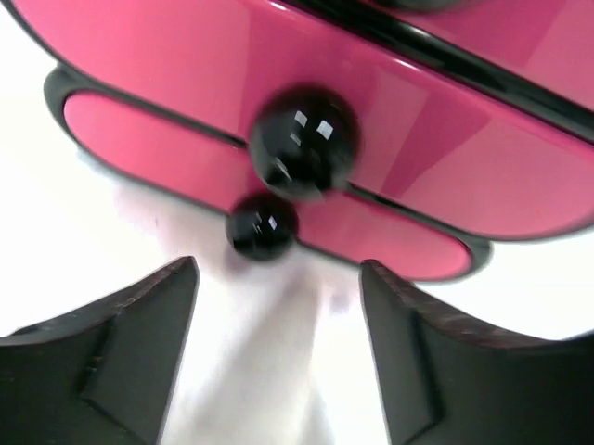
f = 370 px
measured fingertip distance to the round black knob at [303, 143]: 72 millimeters
